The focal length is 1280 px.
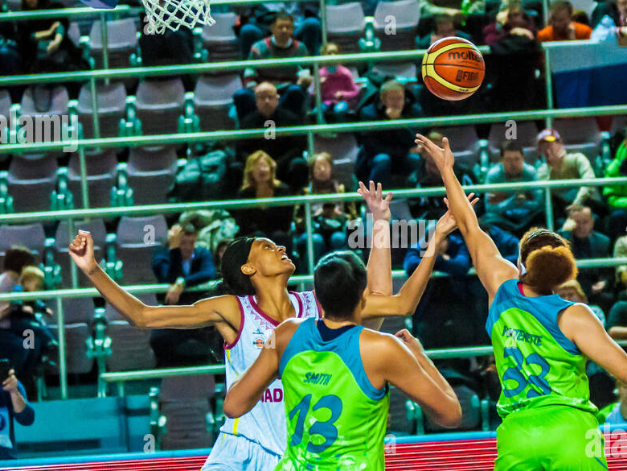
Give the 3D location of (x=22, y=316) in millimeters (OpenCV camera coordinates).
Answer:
(-2140, 599, 9518)

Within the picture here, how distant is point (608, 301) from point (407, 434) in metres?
1.79

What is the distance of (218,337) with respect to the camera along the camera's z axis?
9778 millimetres

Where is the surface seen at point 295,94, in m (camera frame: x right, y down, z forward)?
(-0.15, -1.18, 10.76)

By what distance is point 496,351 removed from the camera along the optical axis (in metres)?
5.67

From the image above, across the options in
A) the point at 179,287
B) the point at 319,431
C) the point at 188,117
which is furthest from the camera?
the point at 188,117

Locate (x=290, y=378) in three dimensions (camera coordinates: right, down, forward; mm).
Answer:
(-91, 566, 5075)

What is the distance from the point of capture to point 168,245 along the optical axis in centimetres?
1007

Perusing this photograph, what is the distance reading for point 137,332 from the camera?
987 cm

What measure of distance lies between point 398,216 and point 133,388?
2.42 metres

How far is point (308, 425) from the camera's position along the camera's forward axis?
5014 mm

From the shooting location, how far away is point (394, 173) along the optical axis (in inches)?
399

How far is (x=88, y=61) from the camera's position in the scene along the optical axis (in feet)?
38.8

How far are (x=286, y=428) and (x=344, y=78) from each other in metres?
5.81

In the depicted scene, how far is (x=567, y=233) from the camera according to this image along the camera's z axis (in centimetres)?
959

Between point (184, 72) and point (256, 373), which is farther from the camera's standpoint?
point (184, 72)

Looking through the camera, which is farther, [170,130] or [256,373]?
[170,130]

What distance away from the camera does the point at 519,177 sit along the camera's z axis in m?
9.96

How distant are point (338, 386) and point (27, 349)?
4.96 metres

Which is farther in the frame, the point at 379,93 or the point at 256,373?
the point at 379,93

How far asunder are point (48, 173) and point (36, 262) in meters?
1.49

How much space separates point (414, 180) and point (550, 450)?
15.9 feet

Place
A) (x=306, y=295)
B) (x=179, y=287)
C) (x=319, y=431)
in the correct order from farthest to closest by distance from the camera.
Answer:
(x=179, y=287) → (x=306, y=295) → (x=319, y=431)
